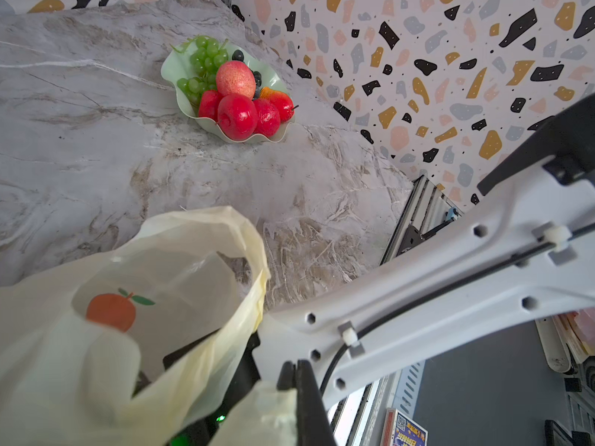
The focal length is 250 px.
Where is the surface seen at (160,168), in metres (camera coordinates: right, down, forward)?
(-0.211, -0.078, 0.386)

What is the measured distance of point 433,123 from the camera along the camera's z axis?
2.109ft

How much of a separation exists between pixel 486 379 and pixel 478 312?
506 mm

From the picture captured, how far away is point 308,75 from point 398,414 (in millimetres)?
760

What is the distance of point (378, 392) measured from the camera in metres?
0.37

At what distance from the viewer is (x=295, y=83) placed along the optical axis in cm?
66.3

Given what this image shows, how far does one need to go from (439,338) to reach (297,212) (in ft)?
1.15

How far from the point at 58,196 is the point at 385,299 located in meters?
0.39

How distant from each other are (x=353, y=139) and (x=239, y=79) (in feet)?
1.17

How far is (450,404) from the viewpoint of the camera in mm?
413

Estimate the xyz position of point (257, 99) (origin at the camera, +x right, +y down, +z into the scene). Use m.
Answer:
(-0.069, -0.193, 0.429)

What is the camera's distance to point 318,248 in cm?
44.6

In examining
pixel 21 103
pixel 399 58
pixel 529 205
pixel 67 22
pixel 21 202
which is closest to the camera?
pixel 529 205

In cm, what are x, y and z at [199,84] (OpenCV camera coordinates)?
(-16.4, -21.4, 42.3)

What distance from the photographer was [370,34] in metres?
0.61

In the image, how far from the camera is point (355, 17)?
1.986ft

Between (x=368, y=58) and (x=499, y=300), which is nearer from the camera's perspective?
(x=499, y=300)

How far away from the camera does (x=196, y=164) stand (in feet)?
1.37

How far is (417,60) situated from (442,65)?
0.06 meters

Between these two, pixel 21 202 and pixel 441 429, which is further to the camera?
pixel 441 429

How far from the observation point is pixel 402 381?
39.3cm

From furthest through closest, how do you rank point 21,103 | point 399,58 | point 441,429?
point 399,58 → point 441,429 → point 21,103

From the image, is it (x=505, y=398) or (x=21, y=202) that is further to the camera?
(x=505, y=398)
